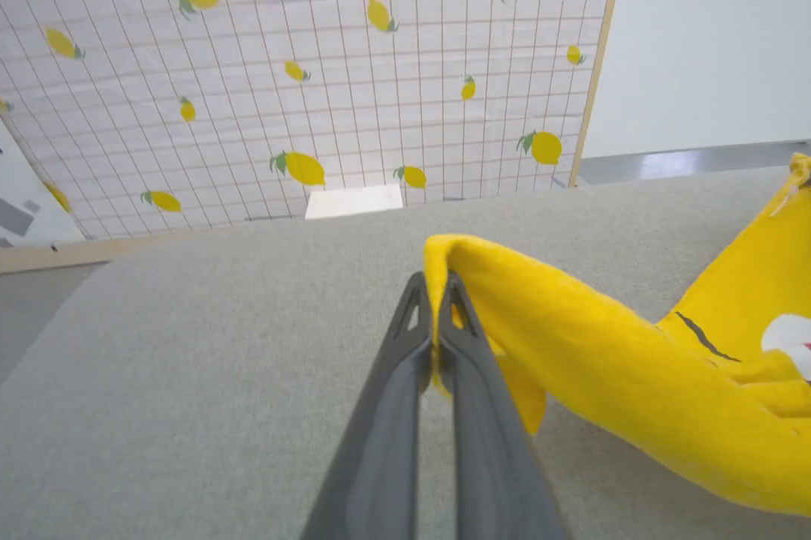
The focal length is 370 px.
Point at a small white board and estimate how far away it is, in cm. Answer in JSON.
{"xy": [351, 201], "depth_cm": 86.3}
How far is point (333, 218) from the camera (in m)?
0.404
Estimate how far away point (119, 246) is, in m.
0.919
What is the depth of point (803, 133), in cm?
121.4
